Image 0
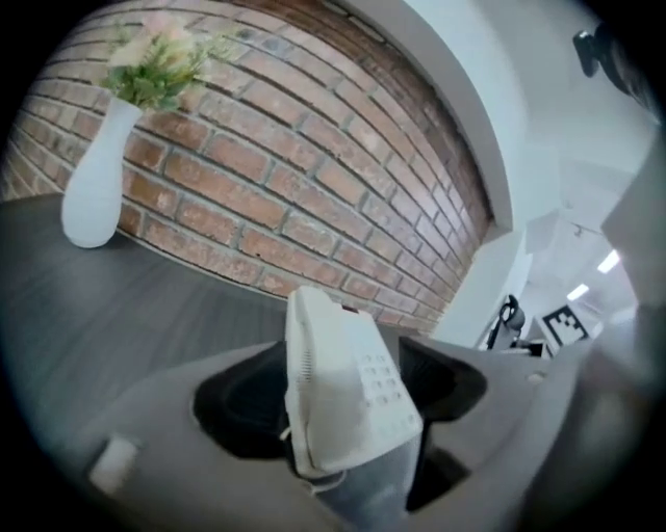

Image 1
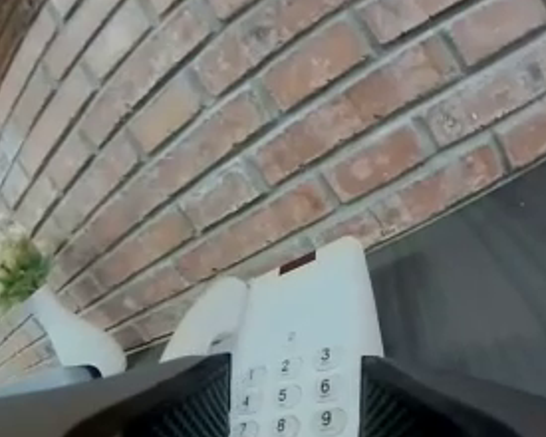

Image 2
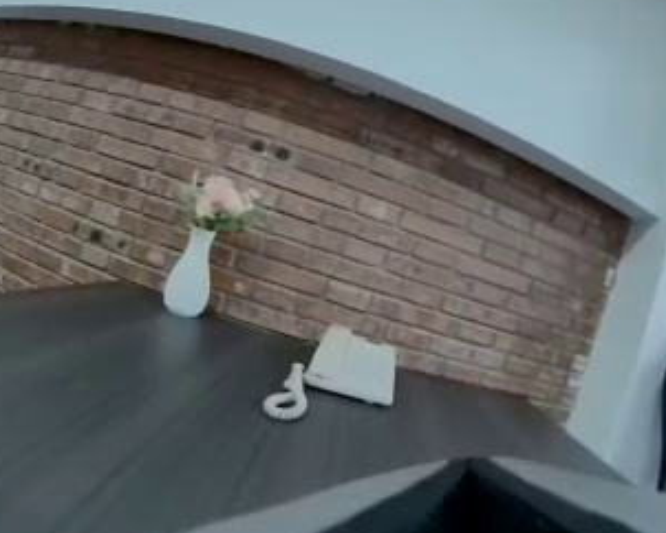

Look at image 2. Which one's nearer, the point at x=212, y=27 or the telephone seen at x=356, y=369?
The telephone seen at x=356, y=369.

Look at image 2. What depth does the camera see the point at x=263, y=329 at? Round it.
92 cm.

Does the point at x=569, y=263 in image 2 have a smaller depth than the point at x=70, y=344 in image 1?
Nope.

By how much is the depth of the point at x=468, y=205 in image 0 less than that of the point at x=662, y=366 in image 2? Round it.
10 cm.

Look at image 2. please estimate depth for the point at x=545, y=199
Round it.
85 cm.

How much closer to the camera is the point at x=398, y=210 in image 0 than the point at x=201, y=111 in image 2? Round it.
56 cm.

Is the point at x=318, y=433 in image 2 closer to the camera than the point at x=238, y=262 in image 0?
Nope.

